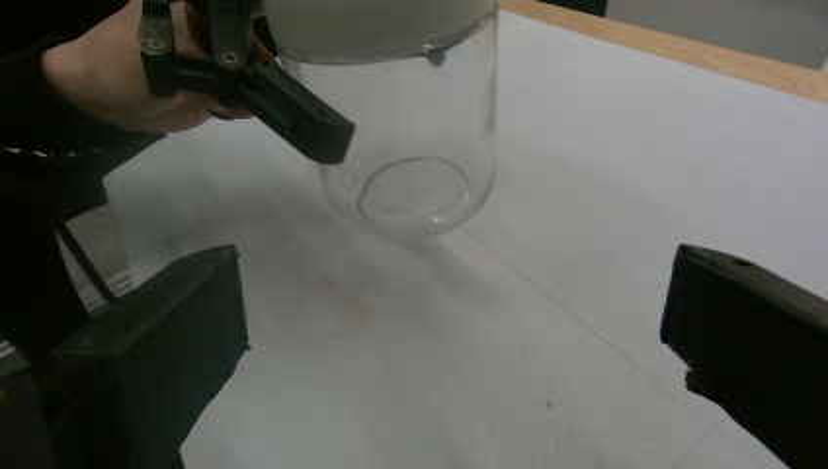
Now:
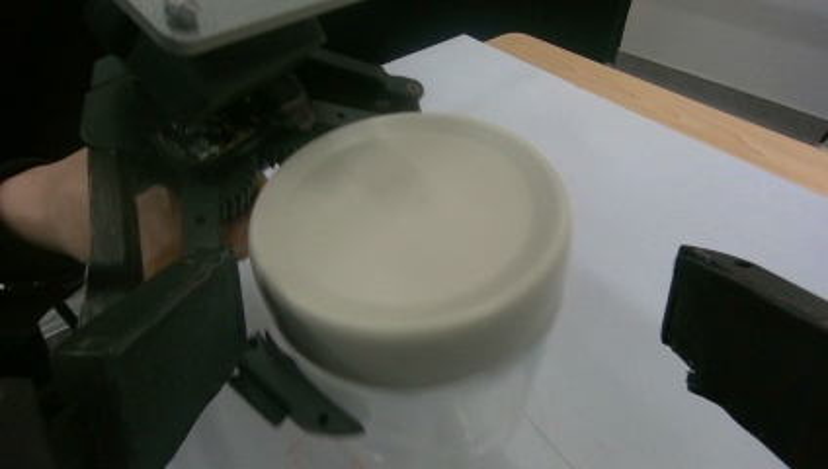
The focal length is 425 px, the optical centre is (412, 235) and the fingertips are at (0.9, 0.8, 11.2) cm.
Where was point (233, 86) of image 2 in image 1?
out of view
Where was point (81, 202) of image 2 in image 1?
[120, 43]
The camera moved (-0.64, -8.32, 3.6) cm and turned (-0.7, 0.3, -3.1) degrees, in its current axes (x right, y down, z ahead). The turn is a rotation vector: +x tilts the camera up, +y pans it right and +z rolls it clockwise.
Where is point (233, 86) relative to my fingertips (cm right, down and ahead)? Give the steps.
Match in image 1: out of view, so can't triangulate
Estimated depth ≈ 13.8 cm
Right of the camera = (x - centre x) × depth / focal length = (233 - 412) × 13.8 / 425 = -5.8 cm
Down from the camera = (y - centre y) × depth / focal length = (86 - 235) × 13.8 / 425 = -4.8 cm
From the fingertips = (right, down, depth) - fingertips = (-5.8, -4.8, 13.8) - (0.9, 0.8, 11.2) = (-6.7, -5.6, 2.6) cm
Between the fingers? no
